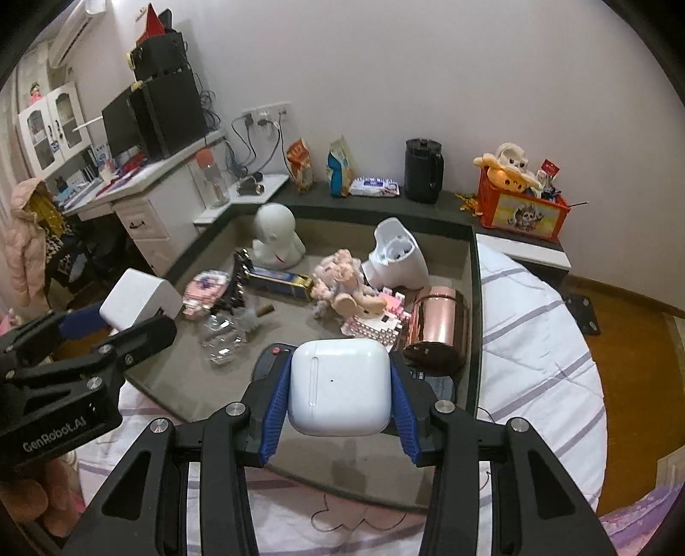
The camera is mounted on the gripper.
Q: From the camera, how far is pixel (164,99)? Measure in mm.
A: Depth: 663 mm.
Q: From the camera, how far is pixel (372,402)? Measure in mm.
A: Depth: 94 mm.
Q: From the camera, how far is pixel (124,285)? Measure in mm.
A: Depth: 124 mm.
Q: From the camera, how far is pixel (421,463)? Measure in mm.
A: Depth: 62 mm.
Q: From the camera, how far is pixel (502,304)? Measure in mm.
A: Depth: 224 mm.
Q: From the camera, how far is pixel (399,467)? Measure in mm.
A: Depth: 147 mm.
